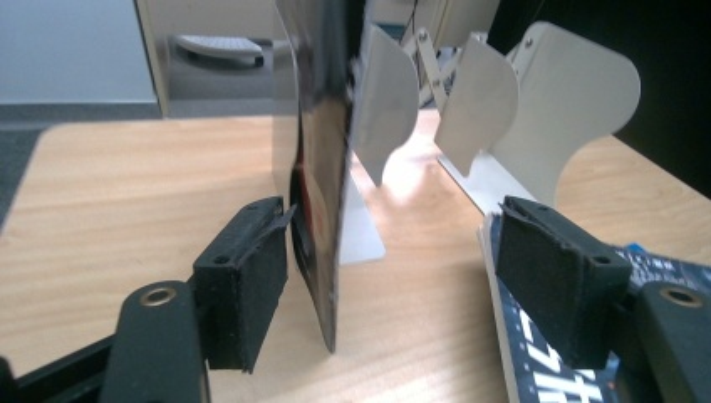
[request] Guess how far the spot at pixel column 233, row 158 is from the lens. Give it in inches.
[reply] 15.7in
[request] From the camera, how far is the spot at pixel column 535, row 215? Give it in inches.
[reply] 3.4in
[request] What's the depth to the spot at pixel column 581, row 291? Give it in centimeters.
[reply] 7.0cm
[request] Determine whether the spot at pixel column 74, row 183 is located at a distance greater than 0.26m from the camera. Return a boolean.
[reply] true
